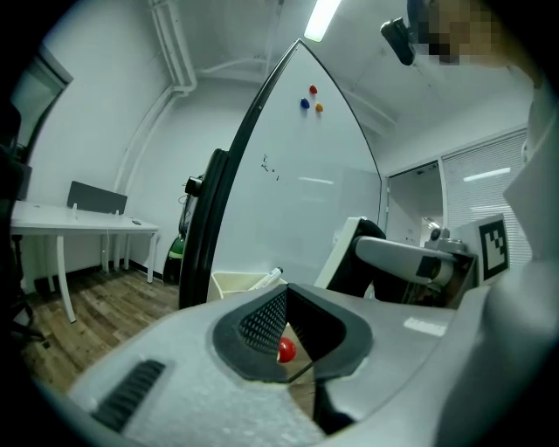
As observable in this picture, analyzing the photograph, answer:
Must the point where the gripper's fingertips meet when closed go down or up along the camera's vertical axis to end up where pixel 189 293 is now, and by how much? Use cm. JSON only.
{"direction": "down", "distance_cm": 4.3}

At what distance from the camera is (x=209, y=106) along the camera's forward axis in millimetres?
1466

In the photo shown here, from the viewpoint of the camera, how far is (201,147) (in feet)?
4.769

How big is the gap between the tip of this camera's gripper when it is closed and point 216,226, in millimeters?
124

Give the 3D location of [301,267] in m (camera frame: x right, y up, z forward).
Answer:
(0.047, -0.113, 0.312)

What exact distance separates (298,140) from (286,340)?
34.8 centimetres

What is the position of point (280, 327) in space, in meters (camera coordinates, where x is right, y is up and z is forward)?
(-0.001, -0.085, 0.089)

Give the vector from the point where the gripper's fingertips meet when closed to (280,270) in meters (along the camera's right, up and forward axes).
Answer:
(-0.011, -0.037, 0.128)

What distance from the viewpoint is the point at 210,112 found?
147.1cm

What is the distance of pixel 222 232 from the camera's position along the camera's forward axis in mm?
178

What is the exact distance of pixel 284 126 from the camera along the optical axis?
23.2 cm

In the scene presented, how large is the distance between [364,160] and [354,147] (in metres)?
0.176

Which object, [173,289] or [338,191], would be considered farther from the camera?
[173,289]

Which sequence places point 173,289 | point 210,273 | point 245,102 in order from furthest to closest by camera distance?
point 245,102, point 173,289, point 210,273

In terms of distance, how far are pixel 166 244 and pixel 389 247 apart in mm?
2027

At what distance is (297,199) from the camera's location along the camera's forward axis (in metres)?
0.276

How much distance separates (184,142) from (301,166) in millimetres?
2016

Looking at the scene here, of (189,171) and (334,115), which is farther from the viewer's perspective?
(189,171)

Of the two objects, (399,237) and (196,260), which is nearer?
(196,260)

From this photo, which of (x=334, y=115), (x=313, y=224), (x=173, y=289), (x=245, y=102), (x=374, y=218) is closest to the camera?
(x=313, y=224)

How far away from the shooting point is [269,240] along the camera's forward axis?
23.7 centimetres

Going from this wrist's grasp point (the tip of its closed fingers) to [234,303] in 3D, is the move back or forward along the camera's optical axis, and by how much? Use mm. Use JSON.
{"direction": "back", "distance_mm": 36}

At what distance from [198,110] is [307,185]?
2.360 meters

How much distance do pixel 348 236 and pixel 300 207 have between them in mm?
165

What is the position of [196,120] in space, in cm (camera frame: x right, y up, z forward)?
(-125.4, 147.9, 142.5)

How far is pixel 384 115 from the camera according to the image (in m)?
1.731

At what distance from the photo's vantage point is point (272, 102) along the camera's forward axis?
0.205 m
